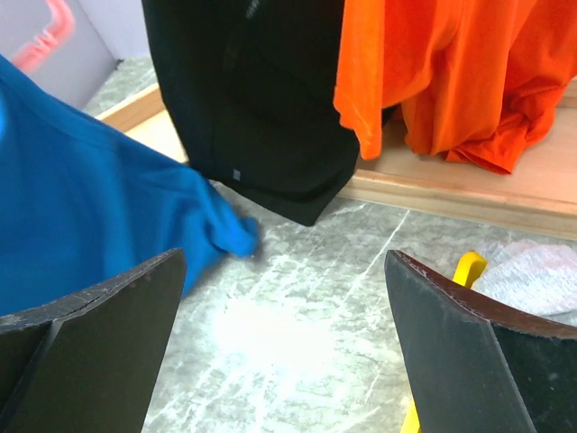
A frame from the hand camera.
Is the point at <292, 221> farther from the camera than the point at <182, 283>? (Y/N)

Y

Is the point at <435, 96> out past 50 cm from the camera? (Y/N)

N

camera to the point at <82, 267> distance pls
(Unit: cm)

39.6 cm

How far is it from the point at <292, 221> over to the point at <435, 96> (cm)?

24.9 cm

Compute the depth of the point at <53, 222> in camera coordinates. (Unit: cm)

36.9 cm

Measure how far the point at <53, 222> and the point at <82, 267> are from each other. (Unit: cm)

6.0 cm

